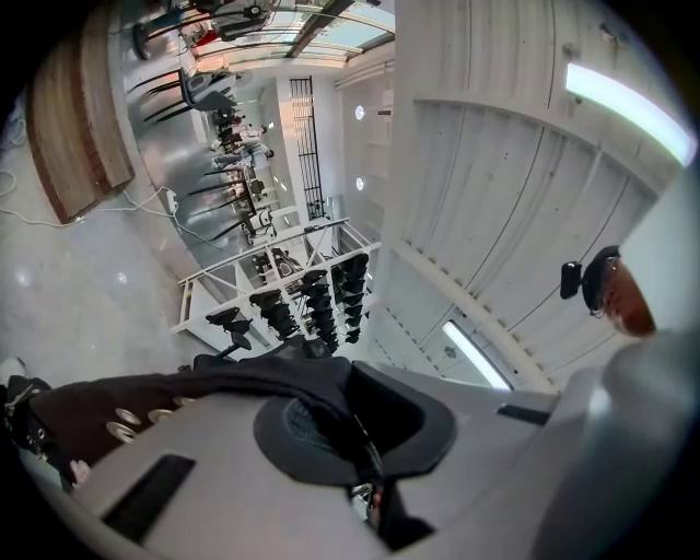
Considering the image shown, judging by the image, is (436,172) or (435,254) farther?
(435,254)

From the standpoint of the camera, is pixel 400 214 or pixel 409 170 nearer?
pixel 409 170

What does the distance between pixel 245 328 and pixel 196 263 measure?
0.898m

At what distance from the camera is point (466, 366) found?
2301 millimetres

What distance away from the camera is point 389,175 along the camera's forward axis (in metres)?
1.960

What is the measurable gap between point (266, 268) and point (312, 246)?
4307 mm

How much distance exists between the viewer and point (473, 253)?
165.5cm

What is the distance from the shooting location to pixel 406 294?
3.191 m

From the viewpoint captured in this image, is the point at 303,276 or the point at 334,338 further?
the point at 334,338

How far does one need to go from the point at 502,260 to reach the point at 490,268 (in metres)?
0.175

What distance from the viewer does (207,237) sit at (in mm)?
1813

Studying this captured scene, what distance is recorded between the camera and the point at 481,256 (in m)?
1.565

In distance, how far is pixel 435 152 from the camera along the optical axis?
1488 millimetres

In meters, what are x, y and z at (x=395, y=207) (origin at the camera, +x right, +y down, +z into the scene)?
(0.688, -1.078, 2.263)

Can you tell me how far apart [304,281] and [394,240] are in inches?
72.92

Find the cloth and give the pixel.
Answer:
(218,383)

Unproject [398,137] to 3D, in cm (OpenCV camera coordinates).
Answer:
(60.3, -172.9, 157.7)

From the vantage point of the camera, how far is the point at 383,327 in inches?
184.86
